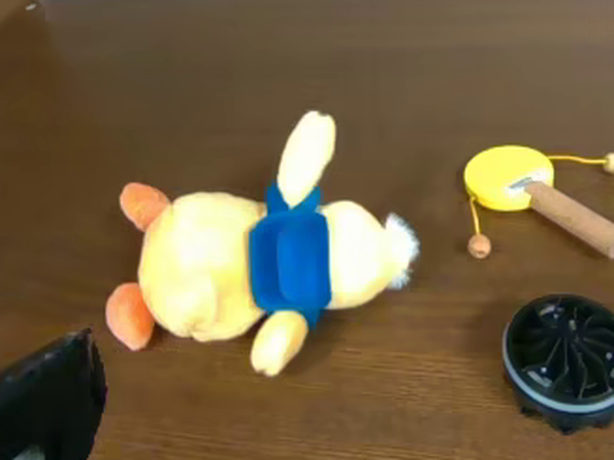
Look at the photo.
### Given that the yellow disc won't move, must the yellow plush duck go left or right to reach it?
Right.

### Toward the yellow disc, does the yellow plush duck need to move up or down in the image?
Up.

